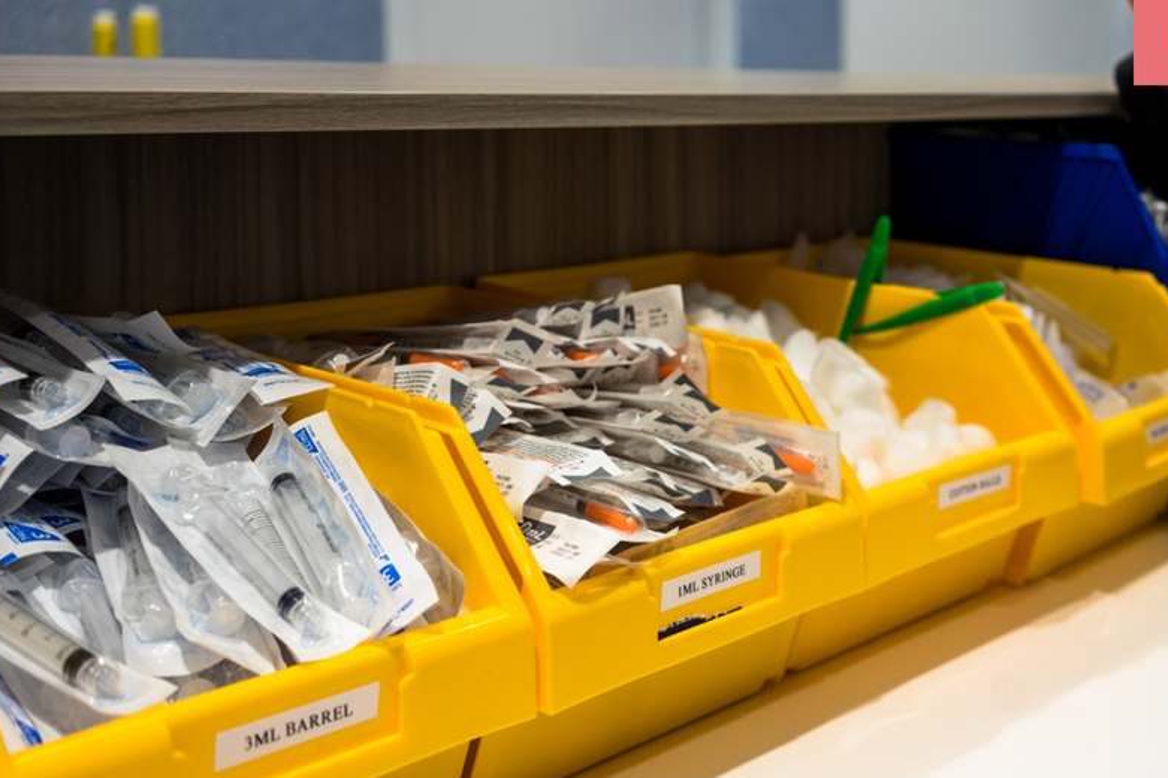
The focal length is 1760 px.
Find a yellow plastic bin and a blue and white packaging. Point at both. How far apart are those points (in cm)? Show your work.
Yellow plastic bin: pixel (627, 602), depth ≈ 79.0 cm
Blue and white packaging: pixel (368, 522), depth ≈ 76.4 cm
Gap in the image plane ≈ 11.6 cm
Depth gap = 79.0 - 76.4 = 2.6 cm
Total distance = √(gap in the image plane² + depth gap²) = √(11.6² + 2.6²) = 11.9 cm
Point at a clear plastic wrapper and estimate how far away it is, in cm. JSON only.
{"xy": [234, 552], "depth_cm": 74.0}
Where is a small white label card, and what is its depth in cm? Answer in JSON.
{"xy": [295, 726], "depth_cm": 69.5}
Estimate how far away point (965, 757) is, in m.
0.880
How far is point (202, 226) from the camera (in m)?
0.978
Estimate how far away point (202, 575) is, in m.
0.735
